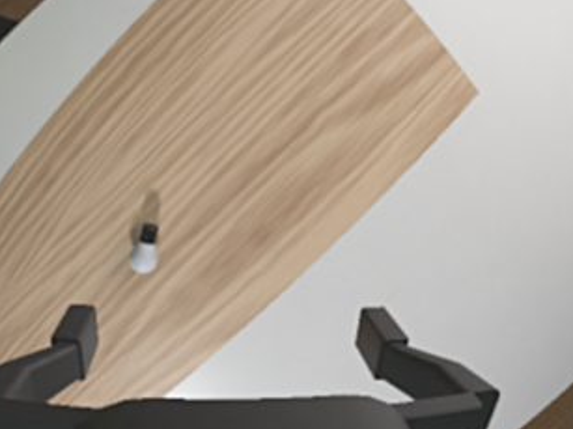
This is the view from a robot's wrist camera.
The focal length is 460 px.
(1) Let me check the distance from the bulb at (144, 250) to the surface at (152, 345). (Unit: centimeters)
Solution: 12.4 cm.
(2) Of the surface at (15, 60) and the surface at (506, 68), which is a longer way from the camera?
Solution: The surface at (506, 68).
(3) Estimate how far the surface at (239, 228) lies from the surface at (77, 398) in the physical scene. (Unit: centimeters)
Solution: 28.9 cm.
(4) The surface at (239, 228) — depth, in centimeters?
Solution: 46.1 cm.
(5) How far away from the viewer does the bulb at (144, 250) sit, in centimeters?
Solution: 42.6 cm.
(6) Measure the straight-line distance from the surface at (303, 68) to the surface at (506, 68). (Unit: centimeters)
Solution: 23.6 cm.
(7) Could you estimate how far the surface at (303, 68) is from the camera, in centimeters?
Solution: 42.9 cm.
